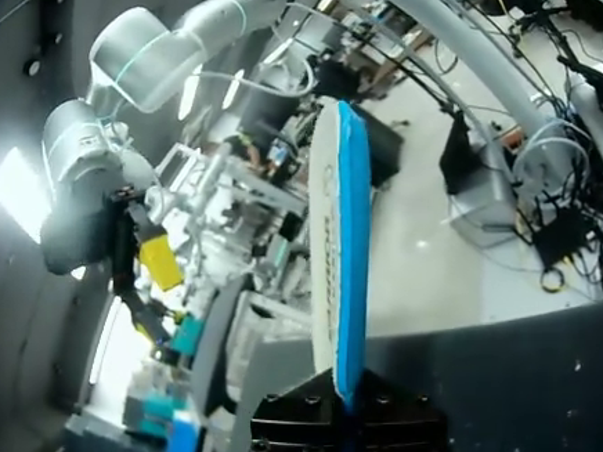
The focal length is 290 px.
The camera depth at point x=549, y=433 is 0.1 m.
The camera is separated from point x=455, y=148 by 0.8 m.
The distance from the camera to point x=335, y=36 is 3.5 m.
The camera depth at point x=278, y=167 is 2.4 m.
Measured in 3D, the distance from the insole @ x=342, y=245 to point x=335, y=36 is 4.4 m.
For point x=390, y=257 versus the insole @ x=342, y=245, closer to the camera is the insole @ x=342, y=245.
Measured from the camera, point x=239, y=55 is 4.9 m away.
Point x=412, y=224 has a depth from the camera of 1.6 m.
